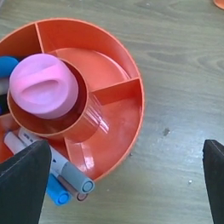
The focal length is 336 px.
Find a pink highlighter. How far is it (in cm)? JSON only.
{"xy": [41, 83], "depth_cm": 21.7}
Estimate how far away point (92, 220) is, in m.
0.355
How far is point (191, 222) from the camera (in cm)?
35.5
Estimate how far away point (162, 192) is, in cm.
36.0
